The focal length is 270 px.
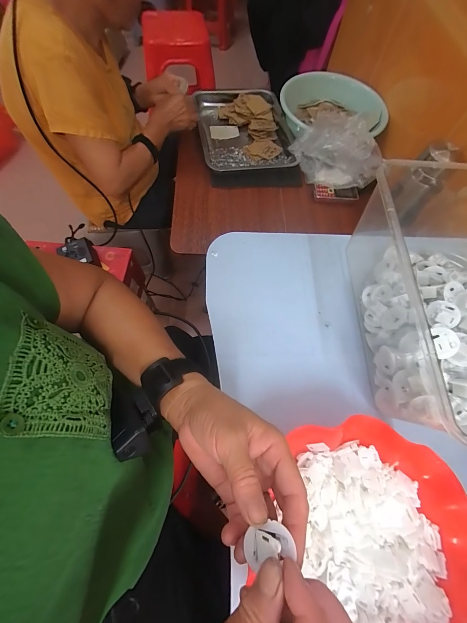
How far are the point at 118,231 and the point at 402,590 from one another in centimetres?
101.6

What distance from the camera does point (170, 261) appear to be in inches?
43.25

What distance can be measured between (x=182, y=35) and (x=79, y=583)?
68.02 inches

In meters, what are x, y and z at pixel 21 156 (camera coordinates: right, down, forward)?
(-1.033, -0.755, 1.297)

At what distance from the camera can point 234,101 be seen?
0.821 meters

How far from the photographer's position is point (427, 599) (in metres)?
0.244

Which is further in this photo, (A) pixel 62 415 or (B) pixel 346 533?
(B) pixel 346 533

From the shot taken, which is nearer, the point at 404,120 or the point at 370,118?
the point at 370,118

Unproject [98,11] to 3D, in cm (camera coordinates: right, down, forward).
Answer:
(-26.8, -59.5, 52.8)

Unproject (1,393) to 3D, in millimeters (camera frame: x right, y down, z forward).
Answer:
(-143, 51, 164)

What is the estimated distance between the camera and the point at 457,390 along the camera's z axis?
27.4 cm

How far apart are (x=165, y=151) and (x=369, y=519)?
923 millimetres

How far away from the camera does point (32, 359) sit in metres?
0.183

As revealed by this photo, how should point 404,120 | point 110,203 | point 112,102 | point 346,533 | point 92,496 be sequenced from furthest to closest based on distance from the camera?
point 404,120 → point 110,203 → point 112,102 → point 346,533 → point 92,496

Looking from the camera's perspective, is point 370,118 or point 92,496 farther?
point 370,118

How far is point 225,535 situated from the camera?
18.3 centimetres

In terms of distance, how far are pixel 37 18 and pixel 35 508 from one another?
2.418 ft

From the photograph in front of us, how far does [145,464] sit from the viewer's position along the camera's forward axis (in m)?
0.301

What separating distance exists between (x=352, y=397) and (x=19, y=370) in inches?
13.75

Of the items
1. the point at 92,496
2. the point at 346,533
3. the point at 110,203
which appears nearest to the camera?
the point at 92,496

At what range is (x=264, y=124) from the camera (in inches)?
32.60

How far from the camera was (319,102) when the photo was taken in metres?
0.835

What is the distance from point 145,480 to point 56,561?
12.9cm
